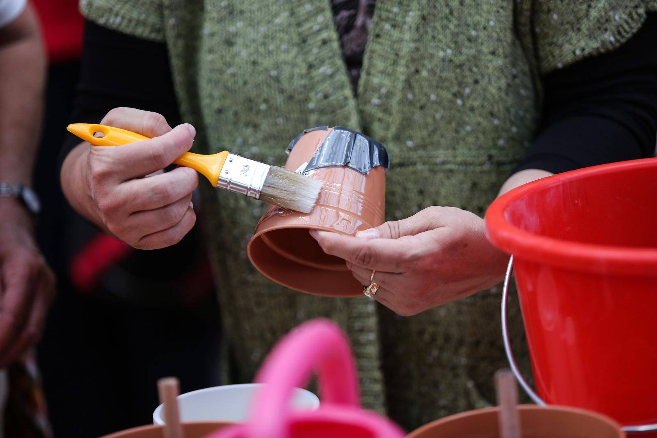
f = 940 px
**Question:** What's the camera depth reading for the paintbrush at (224,170), in cm?
**Answer:** Approx. 70 centimeters

**Question:** Let me know how far beyond the yellow paintbrush handle at (129,136) the spot at pixel (651,67) sits along the viewing direction. Use cm.
**Answer:** Approx. 12 centimeters

**Question:** What's the distance from my viewpoint to the terracotta colored pot at (330,212), in cm?
**Answer:** Approx. 70 centimeters

**Question:** Quick one: depth of the spot at pixel (116,19), in cm?
**Answer:** Approx. 87 centimeters

**Question:** delta depth the spot at pixel (518,144) vs the spot at pixel (441,217), in cm?
**Answer:** Approx. 17 centimeters

